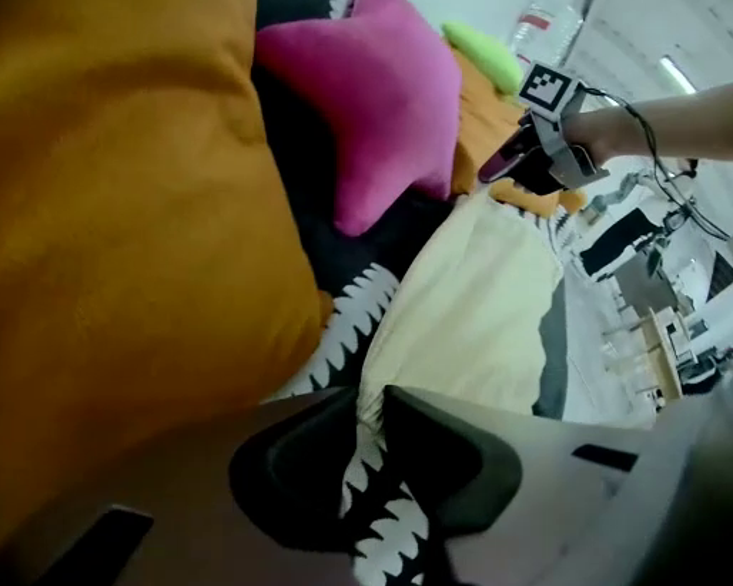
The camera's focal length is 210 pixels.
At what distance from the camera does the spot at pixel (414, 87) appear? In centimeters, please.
18.1
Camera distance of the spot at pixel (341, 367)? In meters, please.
0.169
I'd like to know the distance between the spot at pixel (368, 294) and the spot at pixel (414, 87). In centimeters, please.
23.8
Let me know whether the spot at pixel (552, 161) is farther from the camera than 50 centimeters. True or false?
False.
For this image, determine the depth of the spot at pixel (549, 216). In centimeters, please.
59.2
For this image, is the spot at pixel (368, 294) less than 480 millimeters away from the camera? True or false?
True.
